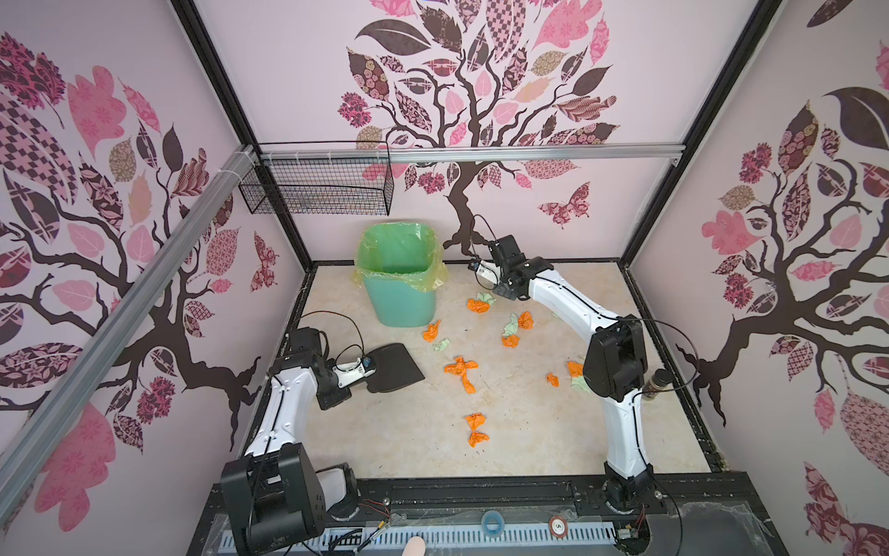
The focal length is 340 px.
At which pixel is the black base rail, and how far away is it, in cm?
(388, 506), 74.6 cm
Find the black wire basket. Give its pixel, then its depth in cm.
(364, 186), 81.9 cm
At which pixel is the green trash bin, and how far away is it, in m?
(400, 265), 1.029 m
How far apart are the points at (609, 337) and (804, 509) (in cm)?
58.1
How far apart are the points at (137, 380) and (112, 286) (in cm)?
17.2
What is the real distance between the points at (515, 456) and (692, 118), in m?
0.99
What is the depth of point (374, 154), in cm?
92.2
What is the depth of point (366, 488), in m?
0.77
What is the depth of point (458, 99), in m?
0.85
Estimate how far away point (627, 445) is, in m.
0.62
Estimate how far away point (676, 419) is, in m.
0.89
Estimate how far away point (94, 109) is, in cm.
52.9
